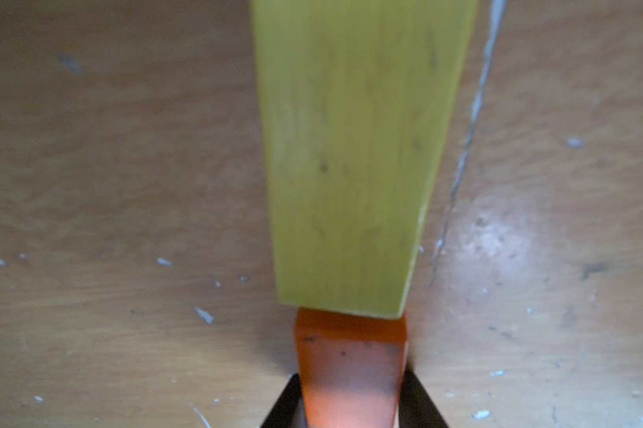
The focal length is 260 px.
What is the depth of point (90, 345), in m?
0.10
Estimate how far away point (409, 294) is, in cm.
7.3
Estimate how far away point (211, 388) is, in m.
0.10
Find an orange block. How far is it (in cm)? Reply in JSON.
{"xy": [351, 350], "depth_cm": 6.6}
